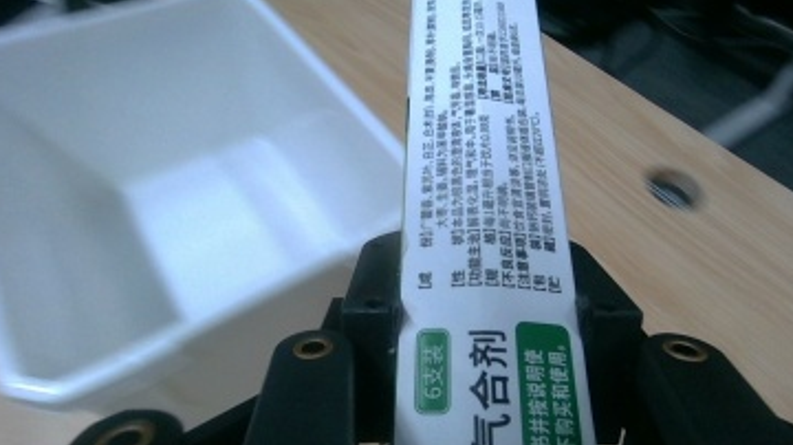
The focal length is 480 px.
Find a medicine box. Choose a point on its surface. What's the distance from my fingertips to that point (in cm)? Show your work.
Where the fingertips would meet: pixel (460, 278), depth ~ 11.2 cm
Medicine box: pixel (474, 208), depth ~ 8.6 cm
Ahead = object depth - fingertip depth = 8.6 - 11.2 = -2.6 cm
Right of the fingertips ~ 0.1 cm
Down from the fingertips ~ -1.4 cm
Straight-line distance = sqrt(ahead**2 + right**2 + down**2) = sqrt((-2.6)**2 + 0.1**2 + (-1.4)**2) = 3.0 cm
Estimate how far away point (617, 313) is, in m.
0.07
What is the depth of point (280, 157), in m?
0.40
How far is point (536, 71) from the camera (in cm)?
10.2
